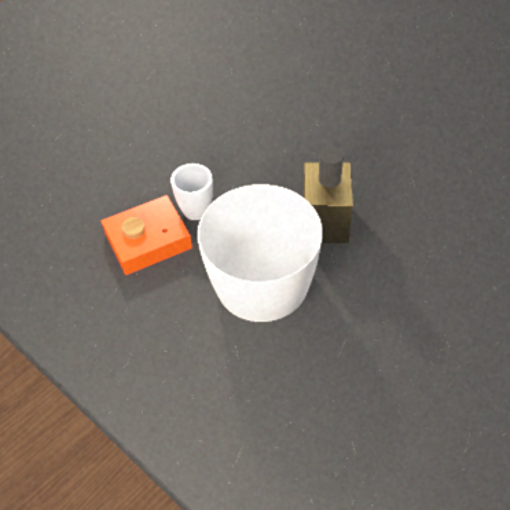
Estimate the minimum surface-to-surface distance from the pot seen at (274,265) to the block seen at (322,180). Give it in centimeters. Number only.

1

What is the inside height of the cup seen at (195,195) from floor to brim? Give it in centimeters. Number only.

6

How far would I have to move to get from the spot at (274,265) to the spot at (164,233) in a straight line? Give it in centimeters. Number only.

15

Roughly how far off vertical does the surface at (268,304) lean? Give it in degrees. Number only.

8

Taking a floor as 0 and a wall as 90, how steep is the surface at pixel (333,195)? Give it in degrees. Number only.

0

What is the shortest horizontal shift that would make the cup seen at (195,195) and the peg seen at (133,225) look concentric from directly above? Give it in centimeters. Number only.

9

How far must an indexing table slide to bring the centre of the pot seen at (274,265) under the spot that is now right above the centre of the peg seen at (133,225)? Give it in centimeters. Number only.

17

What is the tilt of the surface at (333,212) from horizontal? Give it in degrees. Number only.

89

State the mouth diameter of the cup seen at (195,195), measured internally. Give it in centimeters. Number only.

5

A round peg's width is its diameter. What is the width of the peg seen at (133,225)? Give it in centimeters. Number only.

3

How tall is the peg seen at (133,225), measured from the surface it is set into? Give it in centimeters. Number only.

1

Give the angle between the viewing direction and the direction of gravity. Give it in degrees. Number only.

36

